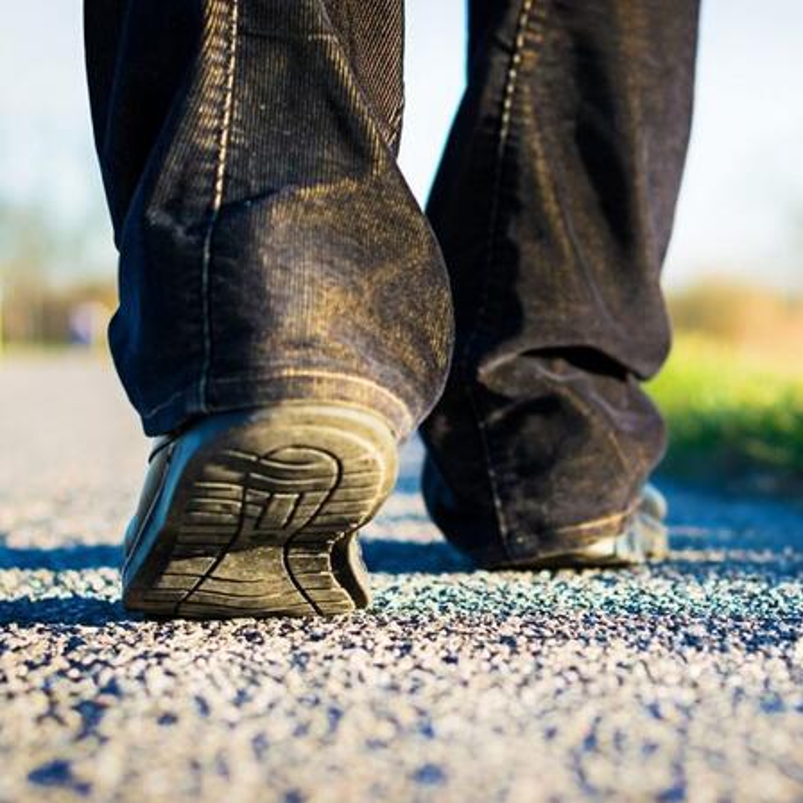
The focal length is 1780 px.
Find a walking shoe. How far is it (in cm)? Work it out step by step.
Pixel: (260, 515)
Opposite edges: (124, 579), (393, 450)
Apparent span = √((393 - 124)² + (579 - 450)²) = 298 px
Real span ≈ 11.5 cm
Depth = focal length · real span / apparent span = 1780 · 11.5 / 298 = 68.7 cm
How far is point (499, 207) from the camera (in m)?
0.85
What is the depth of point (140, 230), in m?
0.69
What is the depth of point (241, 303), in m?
0.67
